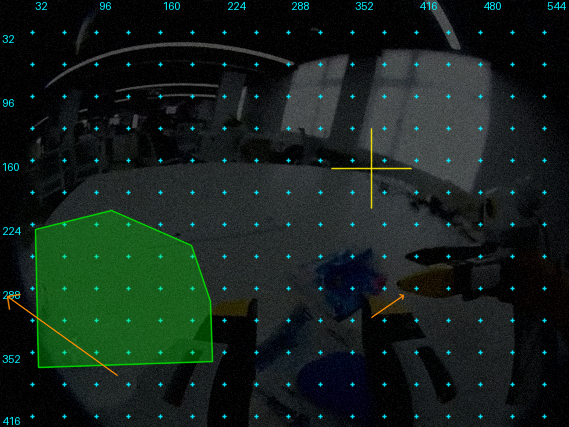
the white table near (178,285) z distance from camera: 195 millimetres
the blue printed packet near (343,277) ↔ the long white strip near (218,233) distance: 228 millimetres
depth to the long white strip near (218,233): 318 millimetres
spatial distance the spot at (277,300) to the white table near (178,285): 135 millimetres
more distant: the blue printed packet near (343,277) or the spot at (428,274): the blue printed packet near (343,277)
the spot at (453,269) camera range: 101 millimetres
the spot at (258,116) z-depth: 4685 millimetres
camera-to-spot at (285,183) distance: 666 millimetres
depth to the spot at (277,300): 222 millimetres
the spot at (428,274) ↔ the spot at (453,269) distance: 22 millimetres
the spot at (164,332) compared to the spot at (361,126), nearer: the spot at (164,332)
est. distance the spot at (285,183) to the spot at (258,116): 5026 millimetres
